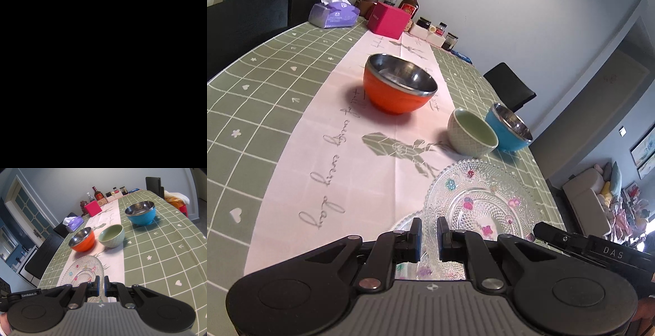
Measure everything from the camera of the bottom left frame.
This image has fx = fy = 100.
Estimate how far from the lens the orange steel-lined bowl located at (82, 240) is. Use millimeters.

370 mm.

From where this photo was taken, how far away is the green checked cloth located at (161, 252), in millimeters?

The depth is 223 mm.

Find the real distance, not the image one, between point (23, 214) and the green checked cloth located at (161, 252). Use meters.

About 2.352 m.

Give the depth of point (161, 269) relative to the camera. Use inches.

It's about 7.6 in away.

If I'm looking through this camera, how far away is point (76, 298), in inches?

It's roughly 2.5 in from the lens.

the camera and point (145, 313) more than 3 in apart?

No

